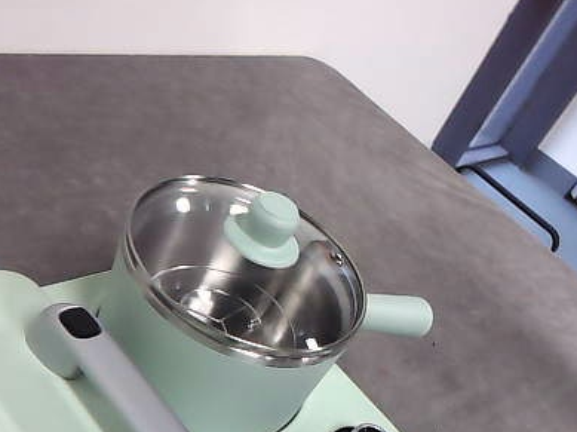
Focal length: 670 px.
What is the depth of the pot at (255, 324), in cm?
42.6
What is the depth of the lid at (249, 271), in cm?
40.6
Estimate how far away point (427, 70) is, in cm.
144.6
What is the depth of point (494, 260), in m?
0.88
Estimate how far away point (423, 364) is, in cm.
66.0
